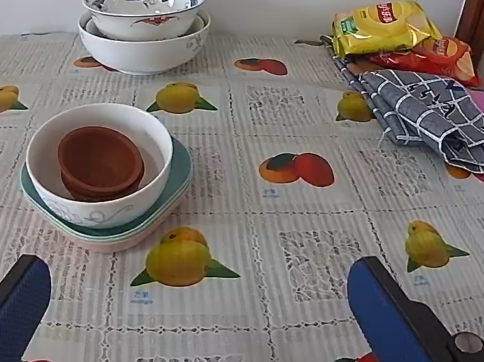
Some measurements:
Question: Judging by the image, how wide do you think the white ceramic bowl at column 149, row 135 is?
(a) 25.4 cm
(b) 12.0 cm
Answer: (b) 12.0 cm

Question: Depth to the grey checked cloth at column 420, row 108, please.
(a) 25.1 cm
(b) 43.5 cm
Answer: (b) 43.5 cm

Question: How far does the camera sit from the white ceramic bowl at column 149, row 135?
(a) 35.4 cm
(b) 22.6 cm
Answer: (a) 35.4 cm

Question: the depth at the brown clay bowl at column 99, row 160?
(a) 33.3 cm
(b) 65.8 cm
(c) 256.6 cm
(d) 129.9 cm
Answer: (a) 33.3 cm

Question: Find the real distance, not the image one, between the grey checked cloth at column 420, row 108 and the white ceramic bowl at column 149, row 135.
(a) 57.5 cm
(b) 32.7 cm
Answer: (b) 32.7 cm

